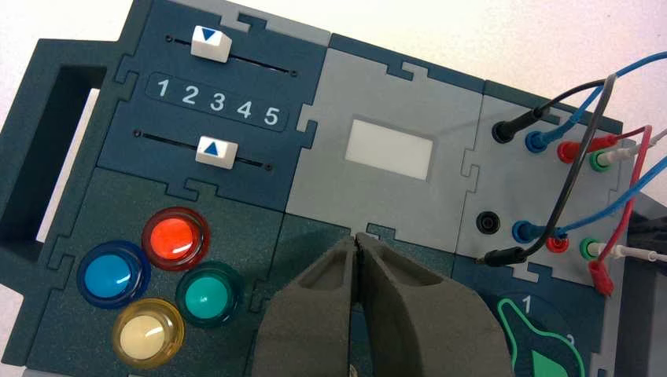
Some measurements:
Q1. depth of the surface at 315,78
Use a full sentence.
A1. The distance from the camera to the surface at 315,78 comes out to 0.190 metres.

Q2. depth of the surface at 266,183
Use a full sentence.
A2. Seen from the camera, the surface at 266,183 lies at a depth of 0.178 metres.

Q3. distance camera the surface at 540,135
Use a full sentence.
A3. From the lens, the surface at 540,135 is about 0.201 metres away.

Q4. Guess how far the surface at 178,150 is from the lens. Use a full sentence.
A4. The surface at 178,150 lies at roughly 0.174 metres from the camera.

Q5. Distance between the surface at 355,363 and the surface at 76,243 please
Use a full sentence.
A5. The real-world distance between the surface at 355,363 and the surface at 76,243 is approximately 0.151 metres.

